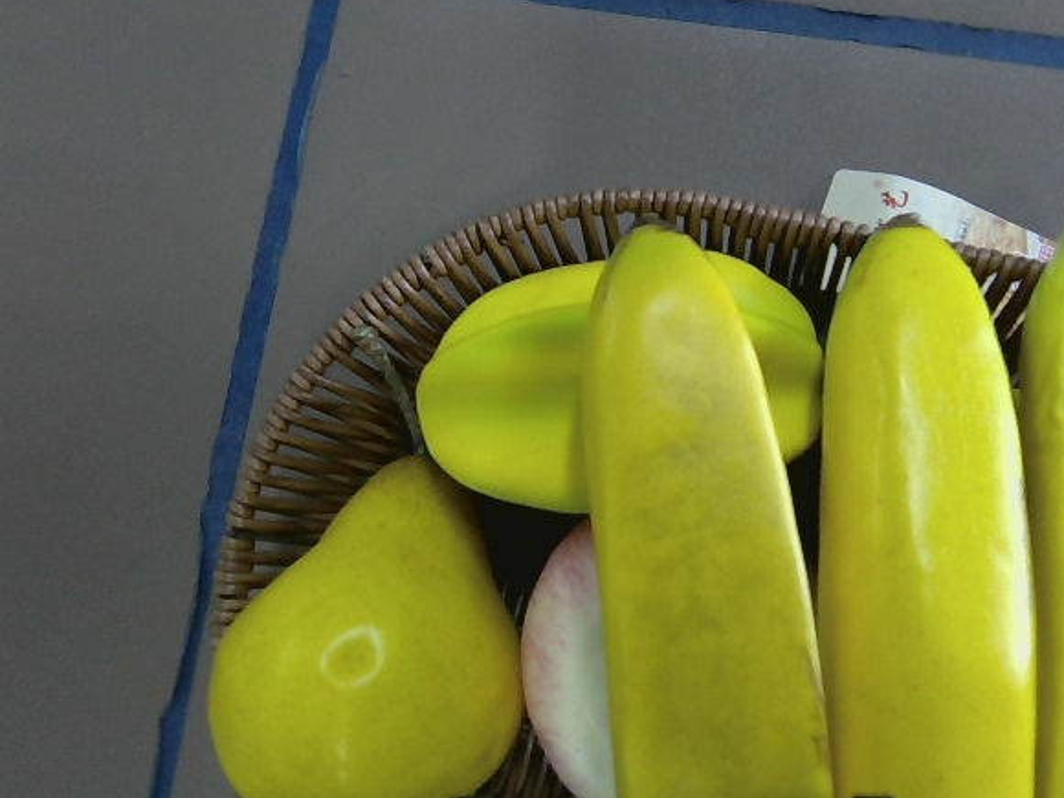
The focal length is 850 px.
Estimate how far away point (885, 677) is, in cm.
15.3
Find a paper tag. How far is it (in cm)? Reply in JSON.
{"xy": [863, 195], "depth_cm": 25.6}
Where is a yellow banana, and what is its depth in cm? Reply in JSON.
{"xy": [927, 624], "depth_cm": 15.3}
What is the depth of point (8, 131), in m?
0.298
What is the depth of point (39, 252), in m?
0.293
